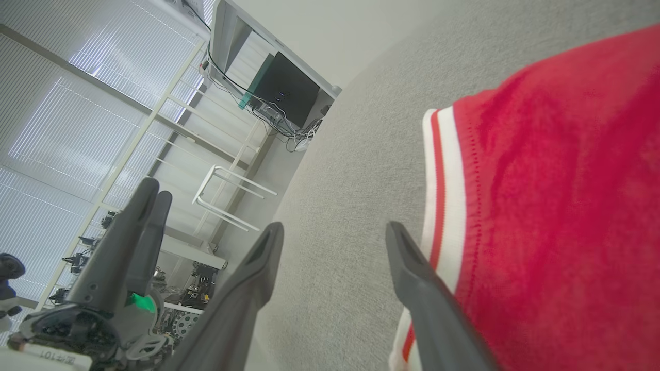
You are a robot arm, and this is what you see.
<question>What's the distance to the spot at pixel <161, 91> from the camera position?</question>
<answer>~228.3 centimetres.</answer>
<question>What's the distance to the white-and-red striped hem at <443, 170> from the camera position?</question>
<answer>~10.8 centimetres.</answer>
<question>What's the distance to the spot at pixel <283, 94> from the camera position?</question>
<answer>~186.4 centimetres.</answer>
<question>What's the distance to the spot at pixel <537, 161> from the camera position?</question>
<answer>~8.6 centimetres.</answer>
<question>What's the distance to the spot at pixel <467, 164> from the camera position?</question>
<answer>~10.1 centimetres.</answer>
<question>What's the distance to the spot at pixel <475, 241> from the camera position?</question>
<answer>~9.7 centimetres.</answer>
